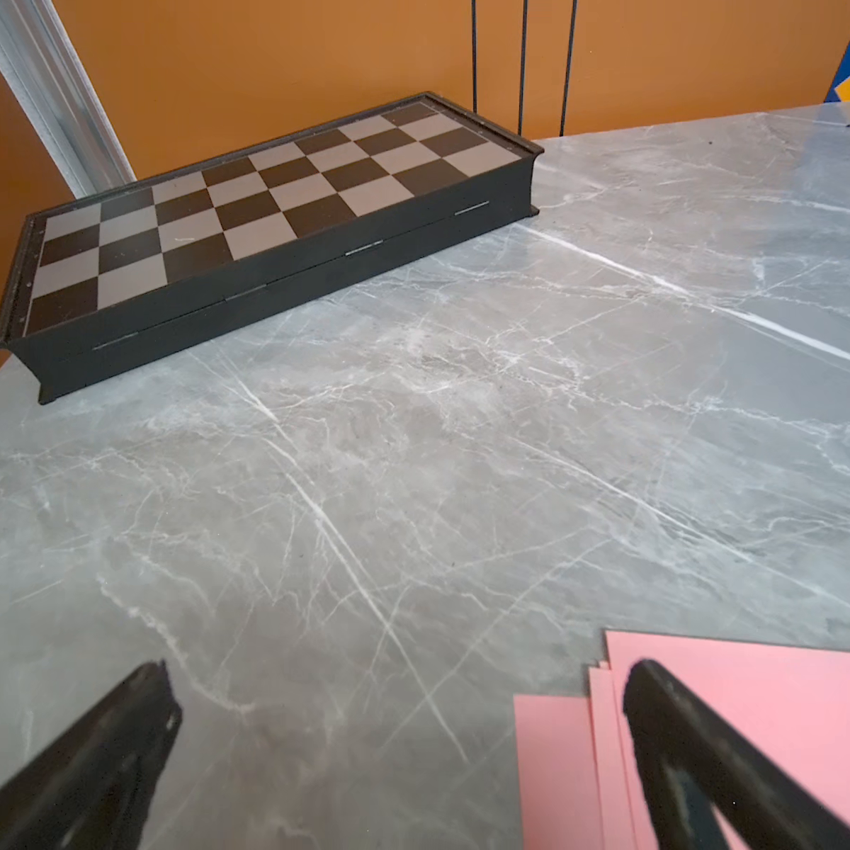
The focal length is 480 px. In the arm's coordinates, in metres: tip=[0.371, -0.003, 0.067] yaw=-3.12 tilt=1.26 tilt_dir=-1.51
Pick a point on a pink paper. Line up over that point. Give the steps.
Pink paper: pixel (559, 798)
Going straight down, the gripper lands at: (423, 754)
Error right in the picture: about 0.035 m
Error up in the picture: about -0.010 m
Picture right, in the arm's axes = (cos(yaw), sin(yaw)) = (cos(-3.12), sin(-3.12)) = (-1.000, -0.022)
Picture up, in the arm's axes = (-sin(yaw), cos(yaw)) = (0.022, -1.000)
Move = error right * picture right + error up * picture up = 0.035 * (-1.000, -0.022) + (-0.010) * (0.022, -1.000) = (-0.035, 0.009) m
Target = tip + move = (0.371, -0.003) + (-0.035, 0.009) = (0.336, 0.006) m
Distance to move = sqrt((-0.035)^2 + 0.009^2) = 0.036 m
Already lined up (within 0.02 m)? 0.036 >= 0.02, so no
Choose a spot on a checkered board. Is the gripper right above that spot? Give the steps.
Checkered board: pixel (134, 243)
Going straight down, the gripper lands at: (423, 754)
Error right in the picture: about -0.157 m
Error up in the picture: about 0.233 m
Picture right, in the arm's axes = (cos(yaw), sin(yaw)) = (cos(-3.12), sin(-3.12)) = (-1.000, -0.022)
Picture up, in the arm's axes = (-sin(yaw), cos(yaw)) = (0.022, -1.000)
Move = error right * picture right + error up * picture up = -0.157 * (-1.000, -0.022) + 0.233 * (0.022, -1.000) = (0.162, -0.230) m
Target = tip + move = (0.371, -0.003) + (0.162, -0.230) = (0.533, -0.233) m
Distance to move = sqrt(0.162^2 + (-0.230)^2) = 0.281 m
Lined up (within 0.02 m)? 0.281 >= 0.02, so no
